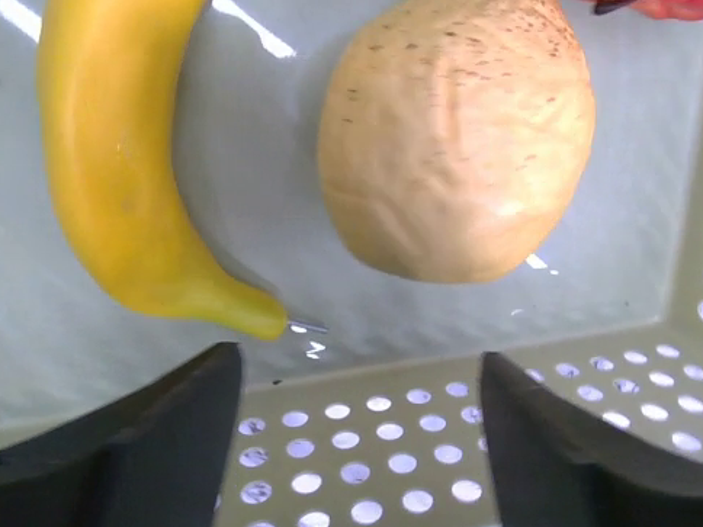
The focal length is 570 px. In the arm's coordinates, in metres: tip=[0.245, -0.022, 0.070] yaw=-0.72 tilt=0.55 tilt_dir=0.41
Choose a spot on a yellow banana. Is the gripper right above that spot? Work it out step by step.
Yellow banana: at (125, 0)
Going straight down, the gripper lands at: (320, 287)
Offset right in the picture ≈ -0.047 m
Offset up in the picture ≈ 0.088 m
Picture right, in the arm's axes = (cos(yaw), sin(yaw)) = (cos(-0.72), sin(-0.72)) = (0.752, -0.659)
Picture up, in the arm's axes = (-sin(yaw), cos(yaw)) = (0.659, 0.752)
Move = offset right × picture right + offset up × picture up = -0.047 × (0.752, -0.659) + 0.088 × (0.659, 0.752) = (0.023, 0.097) m
Target = tip + move = (0.245, -0.022) + (0.023, 0.097) = (0.268, 0.075) m
Distance to move = √(0.023² + 0.097²) = 0.100 m
Lined up (within 0.02 m)? 0.100 ≥ 0.02, so no
